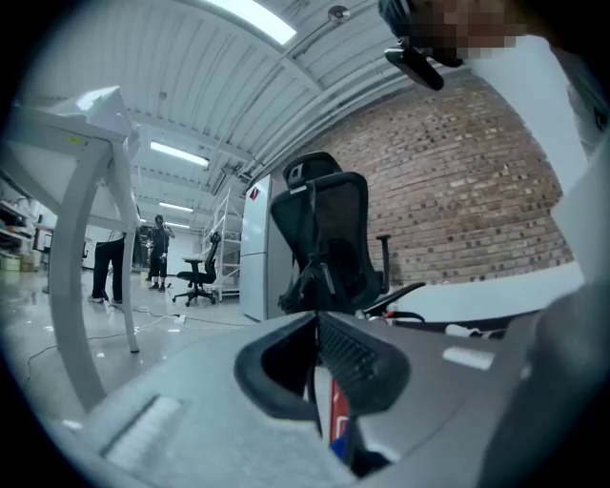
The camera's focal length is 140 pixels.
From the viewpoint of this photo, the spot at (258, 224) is 1.39 m away.
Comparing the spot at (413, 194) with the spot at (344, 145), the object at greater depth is the spot at (344, 145).
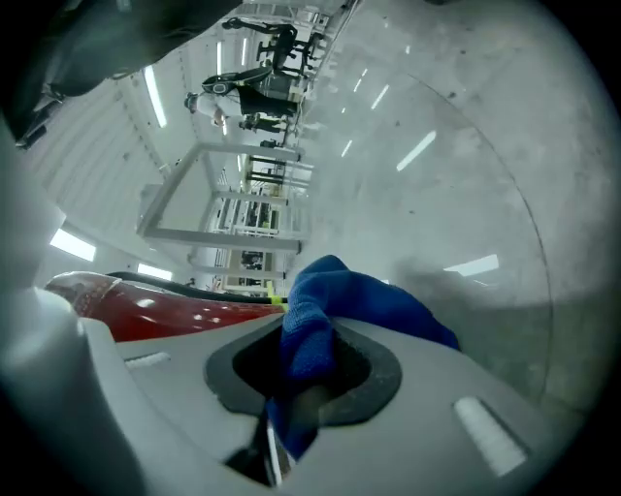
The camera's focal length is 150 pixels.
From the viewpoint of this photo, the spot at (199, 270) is 0.90 m away.
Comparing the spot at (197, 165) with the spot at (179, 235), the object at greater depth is the spot at (197, 165).
